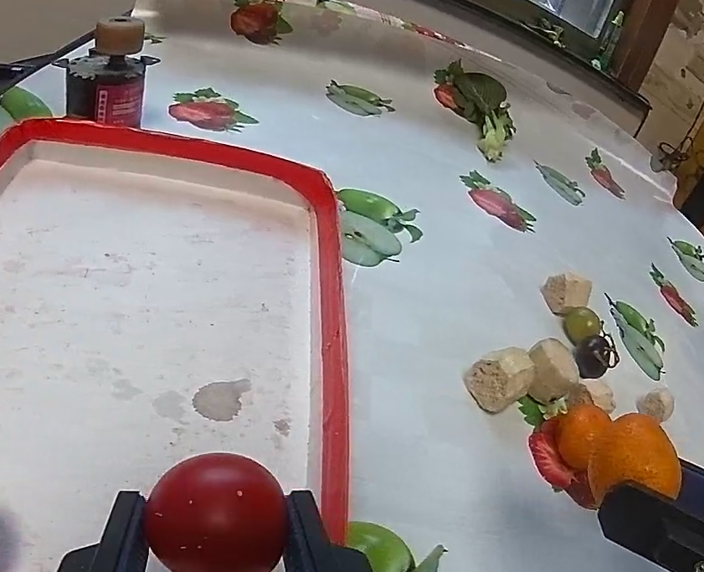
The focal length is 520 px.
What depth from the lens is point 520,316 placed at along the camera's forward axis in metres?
0.346

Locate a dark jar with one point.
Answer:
[107, 90]

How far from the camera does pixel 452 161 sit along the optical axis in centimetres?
50.8

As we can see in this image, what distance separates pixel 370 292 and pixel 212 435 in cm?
13.8

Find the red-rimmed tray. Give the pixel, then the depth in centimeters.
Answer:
(333, 294), 25.0 centimeters

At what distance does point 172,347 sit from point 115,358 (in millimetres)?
27

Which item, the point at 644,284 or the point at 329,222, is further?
the point at 644,284

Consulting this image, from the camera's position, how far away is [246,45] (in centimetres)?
57.1

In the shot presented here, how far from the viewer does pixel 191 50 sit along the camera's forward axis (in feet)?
1.717

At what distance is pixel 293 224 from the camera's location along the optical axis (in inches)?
12.65

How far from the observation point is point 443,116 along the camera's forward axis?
24.17 inches

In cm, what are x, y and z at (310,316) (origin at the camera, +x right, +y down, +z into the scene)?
(-2.2, 1.5, 26.5)

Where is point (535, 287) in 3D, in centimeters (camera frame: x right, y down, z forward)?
(14.3, -0.3, 38.4)

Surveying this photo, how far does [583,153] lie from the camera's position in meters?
0.724

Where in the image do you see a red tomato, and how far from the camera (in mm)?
[216, 530], 95 mm

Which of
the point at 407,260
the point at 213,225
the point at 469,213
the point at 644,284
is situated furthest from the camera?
the point at 644,284

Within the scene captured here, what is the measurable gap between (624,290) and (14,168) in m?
0.524

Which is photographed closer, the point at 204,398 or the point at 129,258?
the point at 204,398

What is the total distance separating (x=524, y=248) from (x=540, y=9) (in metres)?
1.259

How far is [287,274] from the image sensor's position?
0.284m
